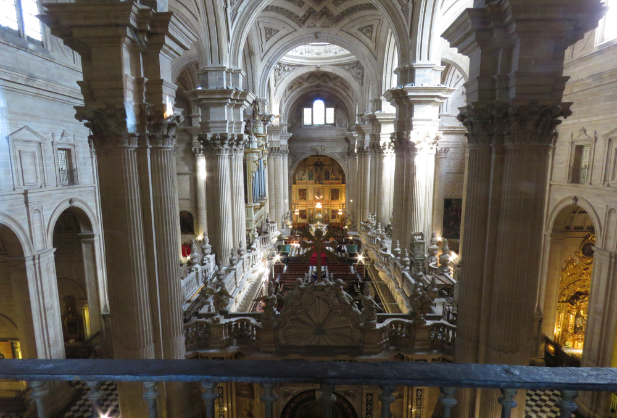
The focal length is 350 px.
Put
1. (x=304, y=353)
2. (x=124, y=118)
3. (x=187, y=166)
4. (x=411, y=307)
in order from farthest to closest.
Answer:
1. (x=187, y=166)
2. (x=411, y=307)
3. (x=304, y=353)
4. (x=124, y=118)

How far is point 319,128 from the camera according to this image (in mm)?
30906

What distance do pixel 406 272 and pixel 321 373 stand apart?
8623mm

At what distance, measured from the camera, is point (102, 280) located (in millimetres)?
10375

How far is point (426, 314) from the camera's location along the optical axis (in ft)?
23.7

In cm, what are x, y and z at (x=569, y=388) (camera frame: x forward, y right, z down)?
(148, 112, 77)

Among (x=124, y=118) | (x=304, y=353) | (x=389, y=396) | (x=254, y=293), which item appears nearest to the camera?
(x=389, y=396)

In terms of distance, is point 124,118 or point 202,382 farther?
point 124,118

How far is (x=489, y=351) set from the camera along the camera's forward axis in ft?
17.8

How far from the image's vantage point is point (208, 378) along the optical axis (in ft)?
5.18

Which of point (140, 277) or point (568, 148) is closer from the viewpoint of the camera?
point (140, 277)

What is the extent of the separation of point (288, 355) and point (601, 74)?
958 cm

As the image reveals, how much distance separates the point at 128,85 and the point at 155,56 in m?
0.65

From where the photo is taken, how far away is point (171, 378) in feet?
5.21

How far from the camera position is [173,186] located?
5574 millimetres

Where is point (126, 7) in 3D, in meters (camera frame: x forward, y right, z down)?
(4.39, -2.30, -2.56)

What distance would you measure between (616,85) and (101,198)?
35.0ft

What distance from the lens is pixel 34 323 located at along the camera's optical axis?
7.88 meters

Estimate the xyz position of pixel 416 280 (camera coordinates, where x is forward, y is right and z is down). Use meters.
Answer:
(8.70, 2.71, 1.81)

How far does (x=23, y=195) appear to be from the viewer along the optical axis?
7574mm

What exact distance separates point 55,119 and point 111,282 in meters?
5.89

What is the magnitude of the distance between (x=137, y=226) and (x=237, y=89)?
23.0ft

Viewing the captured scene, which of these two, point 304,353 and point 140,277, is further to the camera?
point 304,353
